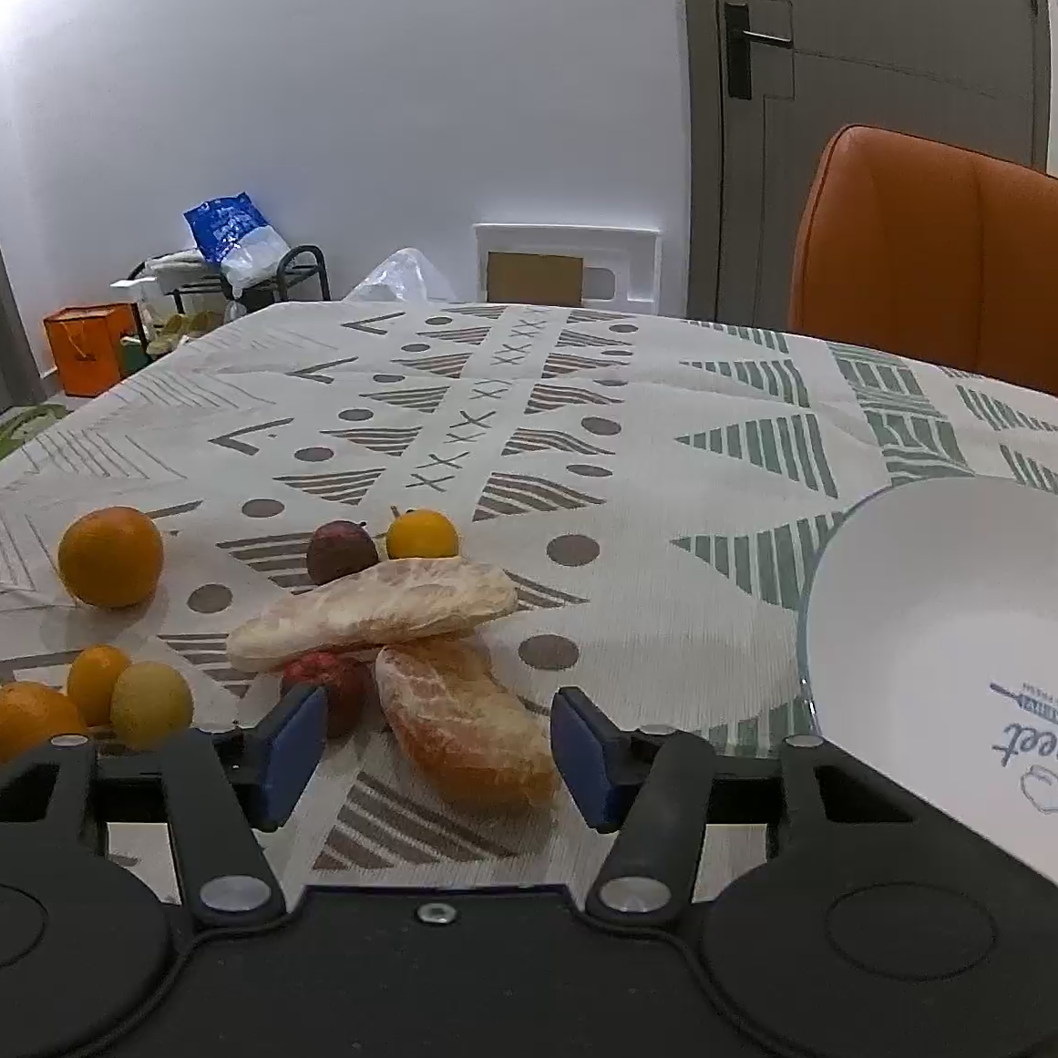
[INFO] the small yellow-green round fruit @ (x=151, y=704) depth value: 18.4 cm
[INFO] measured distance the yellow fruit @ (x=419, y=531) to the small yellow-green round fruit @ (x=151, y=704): 10.6 cm
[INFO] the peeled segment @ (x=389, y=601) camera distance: 20.6 cm
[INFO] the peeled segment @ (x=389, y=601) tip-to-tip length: 9.0 cm
